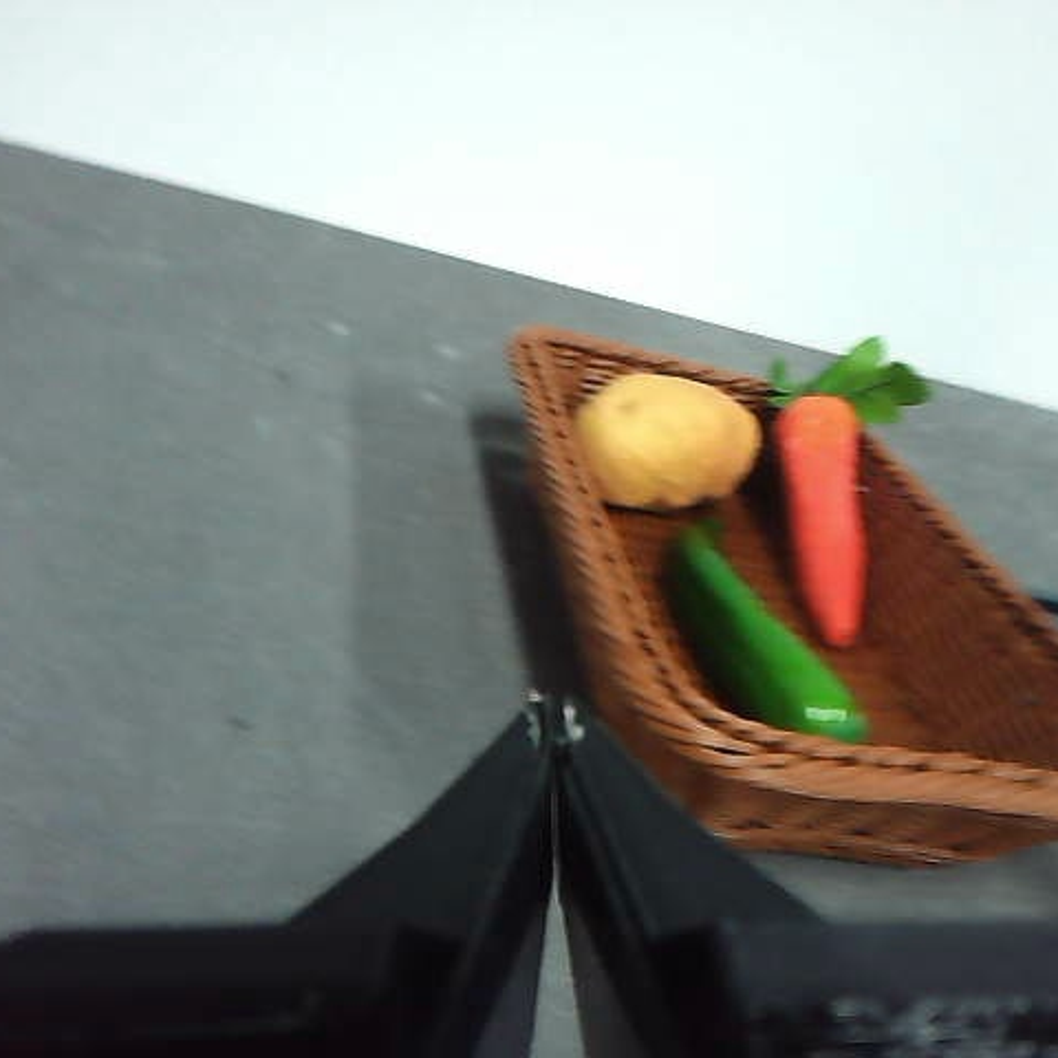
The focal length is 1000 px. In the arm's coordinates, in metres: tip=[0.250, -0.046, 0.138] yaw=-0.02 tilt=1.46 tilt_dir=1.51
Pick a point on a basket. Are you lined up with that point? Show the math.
Basket: pixel (953, 666)
Where the gripper would land if it went straight down: below the picture
Offset right in the picture ≈ 0.195 m
Offset up in the picture ≈ 0.220 m
Picture right, in the arm's axes = (cos(yaw), sin(yaw)) = (cos(-0.02), sin(-0.02)) = (1.000, -0.020)
Picture up, in the arm's axes = (-sin(yaw), cos(yaw)) = (0.020, 1.000)
Move = offset right × picture right + offset up × picture up = 0.195 × (1.000, -0.020) + 0.220 × (0.020, 1.000) = (0.199, 0.216) m
Goal = tip + move = (0.250, -0.046) + (0.199, 0.216) = (0.449, 0.170) m
Distance to move = √(0.199² + 0.216²) = 0.294 m
Lined up (within 0.02 m)? 0.294 ≥ 0.02, so no
